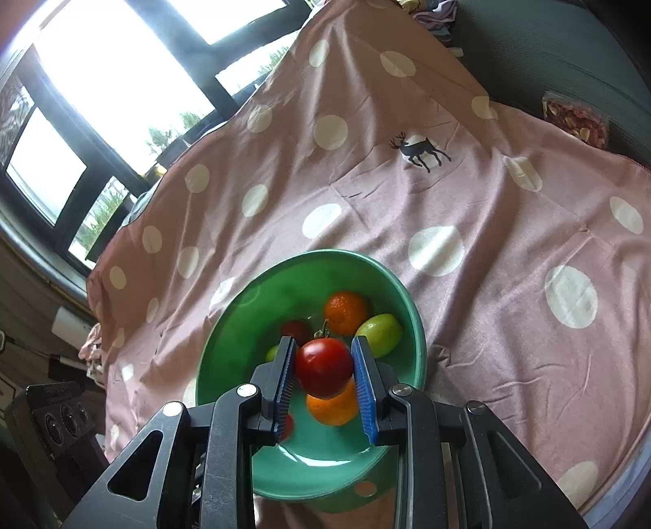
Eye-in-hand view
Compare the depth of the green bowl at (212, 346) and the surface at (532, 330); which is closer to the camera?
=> It looks like the surface at (532, 330) is nearer.
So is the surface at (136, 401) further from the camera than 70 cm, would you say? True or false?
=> false
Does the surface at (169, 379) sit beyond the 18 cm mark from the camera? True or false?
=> true
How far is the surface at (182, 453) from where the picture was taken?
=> About 5.1 cm from the camera.
